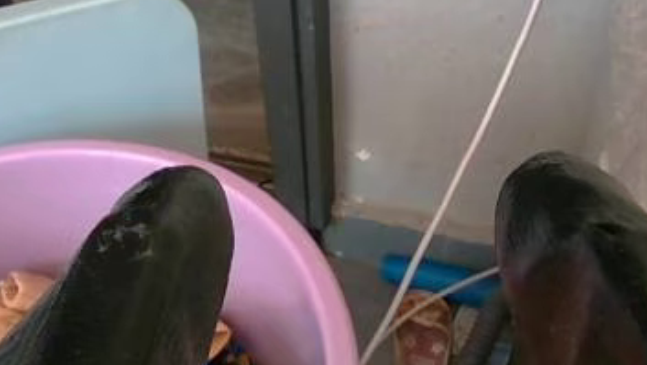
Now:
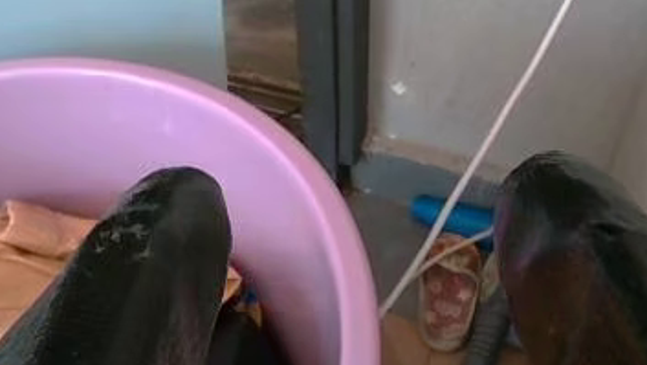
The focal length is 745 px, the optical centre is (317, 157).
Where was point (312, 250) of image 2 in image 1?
[294, 299]
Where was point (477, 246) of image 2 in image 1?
[446, 301]
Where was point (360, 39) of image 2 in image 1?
[324, 111]
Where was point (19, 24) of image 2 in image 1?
[21, 113]
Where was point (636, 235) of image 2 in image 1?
on the gripper
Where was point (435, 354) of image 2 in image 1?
out of view
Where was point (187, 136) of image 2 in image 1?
hidden
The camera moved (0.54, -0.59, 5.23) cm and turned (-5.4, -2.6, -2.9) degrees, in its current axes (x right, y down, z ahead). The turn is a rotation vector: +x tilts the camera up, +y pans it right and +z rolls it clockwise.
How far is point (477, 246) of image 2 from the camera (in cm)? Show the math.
Same point in image 1: (446, 301)
Lens distortion: small
Without the rotation = (446, 301) rotated by (5.4, 2.6, 2.9) degrees = (473, 237)
Parallax in y = 237 - 246 = -9 px, too small to triangulate
Estimated depth ≈ 94.6 cm
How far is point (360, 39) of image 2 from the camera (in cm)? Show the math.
Same point in image 1: (324, 111)
Lens distortion: small
Without the rotation = (324, 111) rotated by (5.4, 2.6, 2.9) degrees = (362, 41)
Parallax in x = 362 - 360 = 2 px, too small to triangulate
Estimated depth ≈ 89.2 cm
